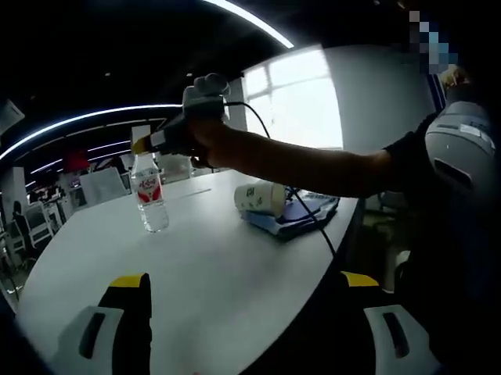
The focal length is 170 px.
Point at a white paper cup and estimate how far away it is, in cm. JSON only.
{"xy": [260, 197], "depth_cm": 28.7}
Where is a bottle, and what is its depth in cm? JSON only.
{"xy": [145, 176], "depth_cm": 26.2}
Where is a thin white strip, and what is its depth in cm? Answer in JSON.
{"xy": [159, 105], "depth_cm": 354.2}
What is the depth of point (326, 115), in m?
2.042
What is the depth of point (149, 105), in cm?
333.2
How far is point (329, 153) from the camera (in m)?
0.208
